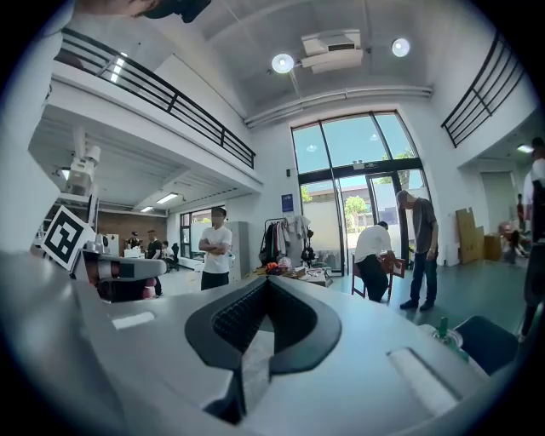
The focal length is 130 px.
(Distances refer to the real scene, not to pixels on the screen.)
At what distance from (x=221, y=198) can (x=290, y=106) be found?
346.2 centimetres

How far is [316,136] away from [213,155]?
2.878m

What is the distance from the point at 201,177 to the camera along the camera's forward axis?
2.750 meters

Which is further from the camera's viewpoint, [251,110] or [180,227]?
[180,227]

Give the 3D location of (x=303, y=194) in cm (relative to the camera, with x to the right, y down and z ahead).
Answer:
(87.2, -52.8, 330.6)

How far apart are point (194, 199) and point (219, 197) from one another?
4.109 feet

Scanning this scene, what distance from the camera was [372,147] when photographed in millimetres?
2594

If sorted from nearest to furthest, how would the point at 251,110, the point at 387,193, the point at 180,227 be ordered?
1. the point at 387,193
2. the point at 251,110
3. the point at 180,227

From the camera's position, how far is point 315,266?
3006 mm

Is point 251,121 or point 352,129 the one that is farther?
point 251,121

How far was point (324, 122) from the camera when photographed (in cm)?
314.6

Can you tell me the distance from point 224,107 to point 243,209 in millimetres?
2882

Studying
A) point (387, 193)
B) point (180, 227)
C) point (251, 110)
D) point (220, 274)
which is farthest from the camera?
point (180, 227)

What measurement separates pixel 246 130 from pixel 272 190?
7.151 feet

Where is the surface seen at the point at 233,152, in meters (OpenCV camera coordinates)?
(-0.900, -1.522, 2.940)

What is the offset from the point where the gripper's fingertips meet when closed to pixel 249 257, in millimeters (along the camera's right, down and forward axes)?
(-581, 1135, 3333)

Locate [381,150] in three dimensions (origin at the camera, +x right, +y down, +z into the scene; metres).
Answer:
(2.828, -1.646, 2.495)

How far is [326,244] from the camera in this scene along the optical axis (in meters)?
2.982

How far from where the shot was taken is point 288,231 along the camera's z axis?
2.828m

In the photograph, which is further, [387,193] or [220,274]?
[387,193]

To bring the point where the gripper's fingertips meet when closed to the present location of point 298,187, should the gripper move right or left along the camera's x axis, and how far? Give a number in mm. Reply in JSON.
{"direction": "right", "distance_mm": 704}

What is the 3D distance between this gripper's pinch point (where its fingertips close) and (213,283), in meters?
1.749

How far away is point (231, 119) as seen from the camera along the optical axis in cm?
295.5

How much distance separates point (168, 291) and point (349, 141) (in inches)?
238.79

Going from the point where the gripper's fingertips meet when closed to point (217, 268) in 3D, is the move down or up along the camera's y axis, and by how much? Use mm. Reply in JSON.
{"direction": "down", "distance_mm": 628}

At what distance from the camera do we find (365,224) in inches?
103.58

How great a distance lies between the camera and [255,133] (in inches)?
150.04
